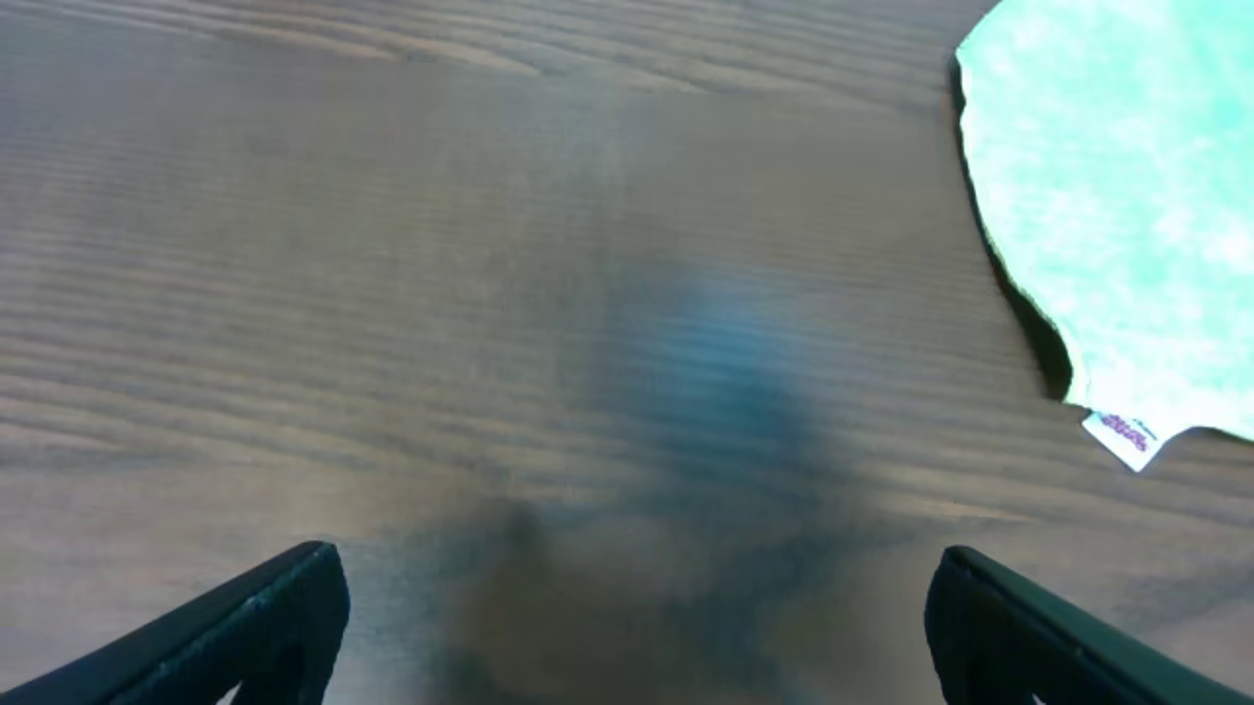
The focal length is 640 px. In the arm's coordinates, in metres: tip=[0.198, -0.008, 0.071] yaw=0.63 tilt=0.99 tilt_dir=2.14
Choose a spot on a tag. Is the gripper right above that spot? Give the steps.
Tag: at (1125, 433)
Going straight down, the gripper lands at: (596, 641)
Error right in the picture: about 0.175 m
Error up in the picture: about 0.067 m
Picture right, in the arm's axes = (cos(yaw), sin(yaw)) = (cos(0.63), sin(0.63)) = (0.808, 0.589)
Picture up, in the arm's axes = (-sin(yaw), cos(yaw)) = (-0.589, 0.808)
Move = error right * picture right + error up * picture up = 0.175 * (0.808, 0.589) + 0.067 * (-0.589, 0.808) = (0.102, 0.157) m
New position = tip + move = (0.198, -0.008) + (0.102, 0.157) = (0.300, 0.149) m
Distance to move = sqrt(0.102^2 + 0.157^2) = 0.187 m
Lined up (within 0.02 m)? 0.187 >= 0.02, so no
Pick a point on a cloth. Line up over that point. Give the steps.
Cloth: at (1108, 81)
Going straight down, the gripper lands at: (596, 641)
Error right in the picture: about 0.239 m
Error up in the picture: about 0.253 m
Picture right, in the arm's axes = (cos(yaw), sin(yaw)) = (cos(0.63), sin(0.63)) = (0.808, 0.589)
Picture up, in the arm's axes = (-sin(yaw), cos(yaw)) = (-0.589, 0.808)
Move = error right * picture right + error up * picture up = 0.239 * (0.808, 0.589) + 0.253 * (-0.589, 0.808) = (0.044, 0.345) m
New position = tip + move = (0.198, -0.008) + (0.044, 0.345) = (0.242, 0.337) m
Distance to move = sqrt(0.044^2 + 0.345^2) = 0.348 m
Lined up to begin with (within 0.02 m)? 0.348 >= 0.02, so no
